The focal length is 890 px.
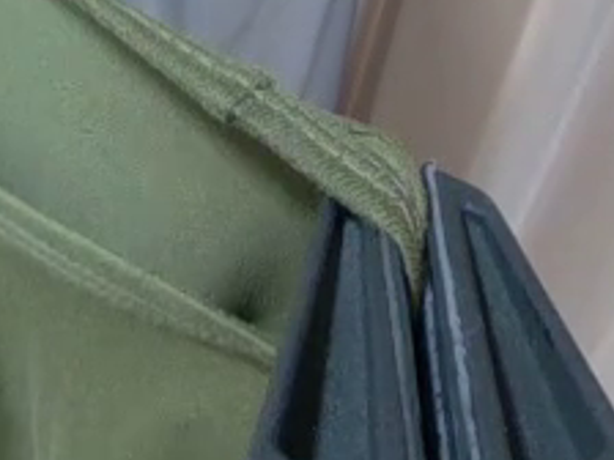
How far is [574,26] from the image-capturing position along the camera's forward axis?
27.93 inches

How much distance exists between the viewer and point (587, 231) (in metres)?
0.781

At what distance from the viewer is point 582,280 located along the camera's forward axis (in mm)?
805

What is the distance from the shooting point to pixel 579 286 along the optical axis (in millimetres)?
811

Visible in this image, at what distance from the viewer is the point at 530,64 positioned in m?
0.748

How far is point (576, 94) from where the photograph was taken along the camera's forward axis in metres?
0.734

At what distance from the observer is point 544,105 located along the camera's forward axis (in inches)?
29.72

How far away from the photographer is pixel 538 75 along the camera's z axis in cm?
74.8

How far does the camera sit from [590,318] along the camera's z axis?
817mm
